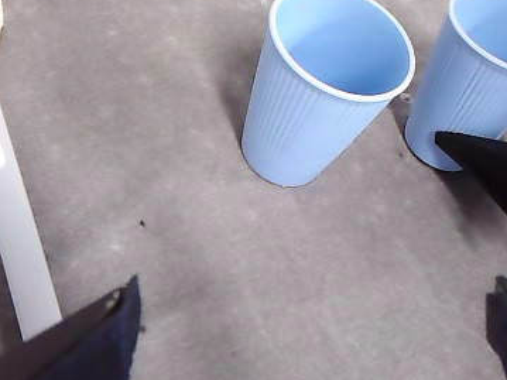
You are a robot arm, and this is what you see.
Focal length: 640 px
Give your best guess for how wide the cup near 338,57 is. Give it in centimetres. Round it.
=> 7 centimetres
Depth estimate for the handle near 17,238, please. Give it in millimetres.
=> 315 millimetres
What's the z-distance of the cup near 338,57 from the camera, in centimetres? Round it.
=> 40 centimetres
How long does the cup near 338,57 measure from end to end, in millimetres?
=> 117 millimetres
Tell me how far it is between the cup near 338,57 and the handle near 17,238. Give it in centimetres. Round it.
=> 21 centimetres
